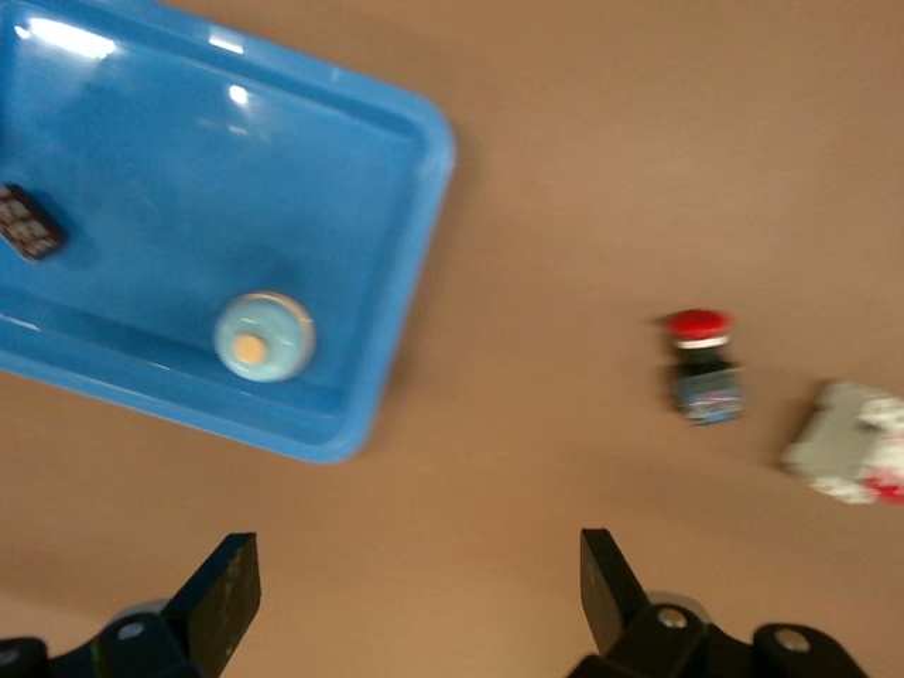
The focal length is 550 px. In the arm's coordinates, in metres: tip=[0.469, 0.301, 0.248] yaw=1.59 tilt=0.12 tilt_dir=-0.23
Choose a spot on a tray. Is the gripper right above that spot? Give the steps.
Tray: at (157, 170)
Where the gripper would land: (447, 343)
Error right in the picture ≈ -0.200 m
Error up in the picture ≈ 0.127 m
Picture right, in the arm's axes = (cos(yaw), sin(yaw)) = (cos(1.59), sin(1.59)) = (-0.019, 1.000)
Picture up, in the arm's axes = (-sin(yaw), cos(yaw)) = (-1.000, -0.019)
Move = error right × picture right + error up × picture up = -0.200 × (-0.019, 1.000) + 0.127 × (-1.000, -0.019) = (-0.123, -0.202) m
Target = tip + move = (0.469, 0.301) + (-0.123, -0.202) = (0.346, 0.099) m
Length of the move = √((-0.123)² + (-0.202)²) = 0.237 m
Lined up (within 0.02 m)? 0.237 ≥ 0.02, so no
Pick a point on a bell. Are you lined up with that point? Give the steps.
Bell: at (264, 338)
Where the gripper would land: (447, 343)
Error right in the picture ≈ -0.120 m
Error up in the picture ≈ 0.015 m
Picture right, in the arm's axes = (cos(yaw), sin(yaw)) = (cos(1.59), sin(1.59)) = (-0.019, 1.000)
Picture up, in the arm's axes = (-sin(yaw), cos(yaw)) = (-1.000, -0.019)
Move = error right × picture right + error up × picture up = -0.120 × (-0.019, 1.000) + 0.015 × (-1.000, -0.019) = (-0.013, -0.120) m
Target = tip + move = (0.469, 0.301) + (-0.013, -0.120) = (0.456, 0.181) m
Length of the move = √((-0.013)² + (-0.120)²) = 0.121 m
Lined up (within 0.02 m)? 0.121 ≥ 0.02, so no
